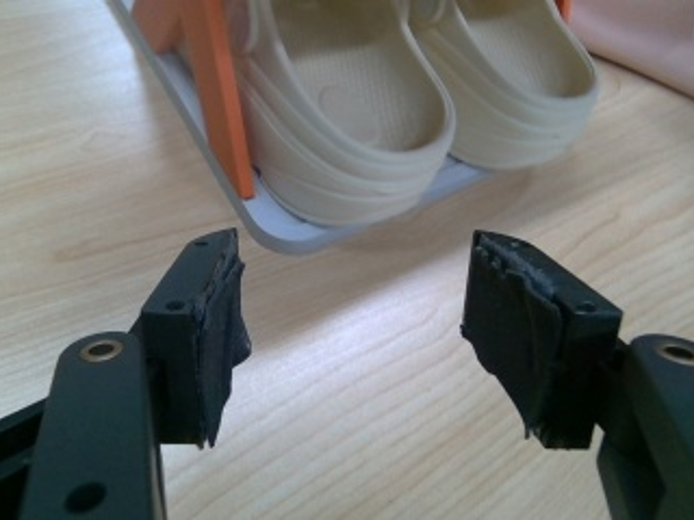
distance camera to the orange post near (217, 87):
19.6 cm
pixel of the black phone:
black phone not found
